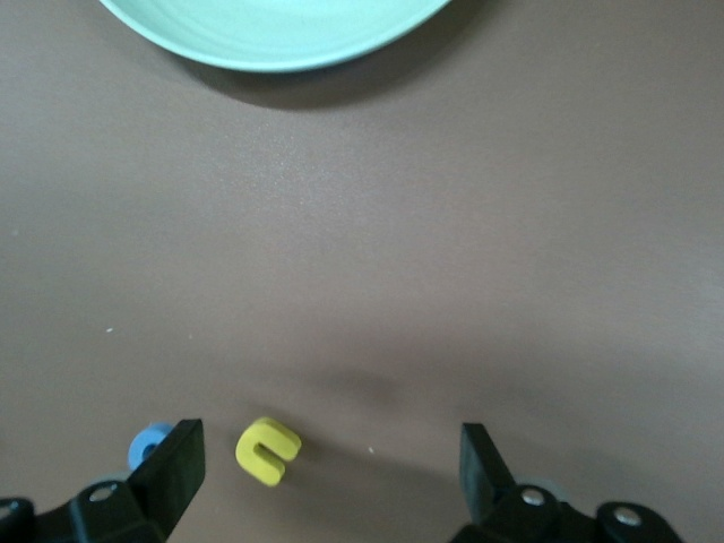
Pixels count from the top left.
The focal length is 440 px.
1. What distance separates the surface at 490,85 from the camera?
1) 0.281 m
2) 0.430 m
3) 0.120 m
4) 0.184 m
4
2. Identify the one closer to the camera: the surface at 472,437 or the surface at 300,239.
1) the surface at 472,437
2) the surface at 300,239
1
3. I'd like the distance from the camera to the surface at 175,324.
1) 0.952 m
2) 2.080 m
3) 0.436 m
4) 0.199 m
4
